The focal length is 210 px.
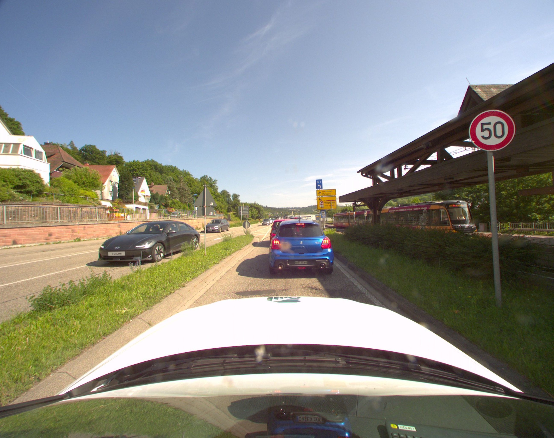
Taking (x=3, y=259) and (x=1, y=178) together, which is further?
(x=1, y=178)

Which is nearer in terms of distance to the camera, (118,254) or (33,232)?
(118,254)

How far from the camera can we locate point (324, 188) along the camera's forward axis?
64.1 ft

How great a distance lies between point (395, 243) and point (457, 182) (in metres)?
3.37

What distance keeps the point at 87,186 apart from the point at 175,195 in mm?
47645

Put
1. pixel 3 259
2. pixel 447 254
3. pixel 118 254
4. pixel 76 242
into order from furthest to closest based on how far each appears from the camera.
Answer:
pixel 76 242, pixel 3 259, pixel 118 254, pixel 447 254

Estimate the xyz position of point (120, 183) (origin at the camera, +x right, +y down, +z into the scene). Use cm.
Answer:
(-3960, -845, 5124)

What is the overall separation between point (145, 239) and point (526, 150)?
1038cm

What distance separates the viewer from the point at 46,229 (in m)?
12.6

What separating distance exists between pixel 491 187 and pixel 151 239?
31.8 metres

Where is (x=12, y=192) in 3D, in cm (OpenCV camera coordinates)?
(-2072, -190, 1598)

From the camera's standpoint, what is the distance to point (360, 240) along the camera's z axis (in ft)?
34.5

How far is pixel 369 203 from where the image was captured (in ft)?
42.6

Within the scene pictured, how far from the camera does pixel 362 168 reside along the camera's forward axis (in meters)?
12.5

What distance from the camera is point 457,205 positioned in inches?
689

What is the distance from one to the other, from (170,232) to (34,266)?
4.38 meters

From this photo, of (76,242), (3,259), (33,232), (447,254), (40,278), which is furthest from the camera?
(76,242)

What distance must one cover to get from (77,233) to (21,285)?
1200cm

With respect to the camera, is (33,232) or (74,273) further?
(33,232)

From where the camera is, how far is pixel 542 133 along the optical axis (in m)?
3.54

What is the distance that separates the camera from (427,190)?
10077mm

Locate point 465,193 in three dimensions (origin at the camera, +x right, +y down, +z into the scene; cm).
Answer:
(2440, -323, 2735)

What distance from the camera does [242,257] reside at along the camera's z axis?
26.8 ft
